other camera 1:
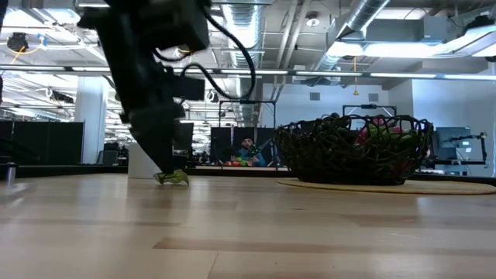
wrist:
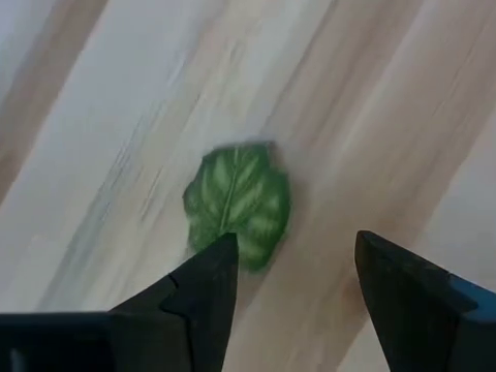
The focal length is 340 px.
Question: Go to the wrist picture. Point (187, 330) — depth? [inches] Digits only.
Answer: 2.3

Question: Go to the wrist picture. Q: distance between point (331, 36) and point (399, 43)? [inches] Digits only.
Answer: 1.1

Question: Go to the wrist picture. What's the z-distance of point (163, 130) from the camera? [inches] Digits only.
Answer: 6.1

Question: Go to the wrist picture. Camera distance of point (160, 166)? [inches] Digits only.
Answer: 6.1

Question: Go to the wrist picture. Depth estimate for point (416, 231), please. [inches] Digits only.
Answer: 5.0

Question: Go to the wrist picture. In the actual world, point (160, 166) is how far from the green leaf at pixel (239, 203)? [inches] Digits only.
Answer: 1.8

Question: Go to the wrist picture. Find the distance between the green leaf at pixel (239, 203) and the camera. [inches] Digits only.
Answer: 5.1

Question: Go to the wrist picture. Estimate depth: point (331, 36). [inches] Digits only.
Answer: 5.5

